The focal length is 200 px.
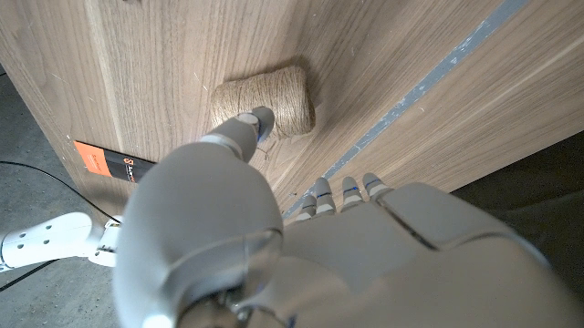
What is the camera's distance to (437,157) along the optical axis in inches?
13.94

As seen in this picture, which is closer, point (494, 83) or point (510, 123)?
point (494, 83)

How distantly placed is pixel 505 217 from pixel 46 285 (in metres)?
1.24

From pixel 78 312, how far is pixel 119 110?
76.8 cm

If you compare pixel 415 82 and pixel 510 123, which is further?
pixel 510 123

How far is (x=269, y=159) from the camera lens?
0.37 metres

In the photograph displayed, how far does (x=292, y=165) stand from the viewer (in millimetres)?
381

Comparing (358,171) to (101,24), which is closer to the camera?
(101,24)

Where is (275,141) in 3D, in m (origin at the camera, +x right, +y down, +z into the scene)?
(-0.020, -0.042, 0.334)

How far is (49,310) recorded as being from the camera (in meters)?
0.65

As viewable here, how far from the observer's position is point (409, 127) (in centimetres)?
30.5

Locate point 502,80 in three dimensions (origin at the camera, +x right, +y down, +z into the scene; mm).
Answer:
(260, -99, 246)

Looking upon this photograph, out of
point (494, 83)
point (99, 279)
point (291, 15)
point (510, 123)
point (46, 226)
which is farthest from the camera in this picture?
point (99, 279)

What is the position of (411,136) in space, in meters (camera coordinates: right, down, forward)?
(0.193, -0.048, 0.318)

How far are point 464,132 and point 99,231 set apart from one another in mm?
664

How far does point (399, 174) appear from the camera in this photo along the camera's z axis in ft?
1.29

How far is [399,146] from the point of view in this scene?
33.6cm

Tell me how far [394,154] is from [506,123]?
149 mm

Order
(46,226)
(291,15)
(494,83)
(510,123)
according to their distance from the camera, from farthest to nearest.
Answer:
(46,226) > (510,123) > (494,83) > (291,15)

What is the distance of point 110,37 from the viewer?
0.22m

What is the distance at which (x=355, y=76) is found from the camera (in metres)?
0.25

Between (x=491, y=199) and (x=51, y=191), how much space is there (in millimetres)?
1323

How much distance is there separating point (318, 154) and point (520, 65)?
259 millimetres
